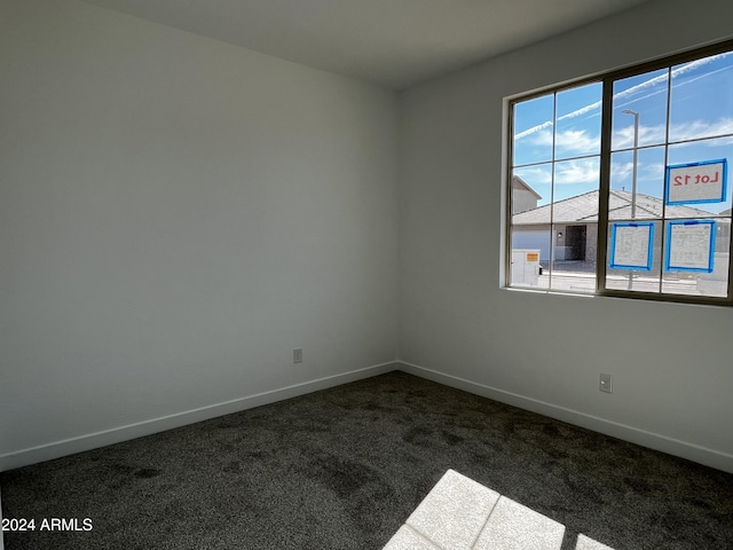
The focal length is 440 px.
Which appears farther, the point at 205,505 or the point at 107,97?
the point at 107,97

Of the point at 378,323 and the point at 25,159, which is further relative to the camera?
the point at 378,323

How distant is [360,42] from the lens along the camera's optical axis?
3.23 metres

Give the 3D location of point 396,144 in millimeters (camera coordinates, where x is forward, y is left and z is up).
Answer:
(4387, -305, 1305)

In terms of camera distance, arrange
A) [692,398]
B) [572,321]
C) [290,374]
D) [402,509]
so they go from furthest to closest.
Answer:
[290,374]
[572,321]
[692,398]
[402,509]

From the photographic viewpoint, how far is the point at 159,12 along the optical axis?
2.79 metres

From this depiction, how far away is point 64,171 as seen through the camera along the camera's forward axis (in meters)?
2.68

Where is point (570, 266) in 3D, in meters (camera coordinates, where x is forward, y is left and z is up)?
(3.19, -1.49, 0.06)

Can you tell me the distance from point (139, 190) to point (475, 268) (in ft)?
8.70

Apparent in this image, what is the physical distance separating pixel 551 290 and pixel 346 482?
2049mm

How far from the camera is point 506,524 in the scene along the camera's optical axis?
81.3 inches

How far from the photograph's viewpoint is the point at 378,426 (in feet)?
10.3

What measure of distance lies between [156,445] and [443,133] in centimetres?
333

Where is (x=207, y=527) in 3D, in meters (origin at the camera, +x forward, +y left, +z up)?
(2.04, 0.74, -1.18)

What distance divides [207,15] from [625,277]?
3240 mm

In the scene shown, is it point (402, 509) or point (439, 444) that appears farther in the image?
point (439, 444)

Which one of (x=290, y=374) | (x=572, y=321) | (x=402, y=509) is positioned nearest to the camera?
(x=402, y=509)

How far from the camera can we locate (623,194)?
290 centimetres

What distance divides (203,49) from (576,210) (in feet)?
9.57

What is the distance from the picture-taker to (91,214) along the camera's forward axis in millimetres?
2779

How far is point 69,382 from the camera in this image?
9.02 feet

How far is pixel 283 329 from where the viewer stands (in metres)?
3.69

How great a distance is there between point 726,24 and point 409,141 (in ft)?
7.98
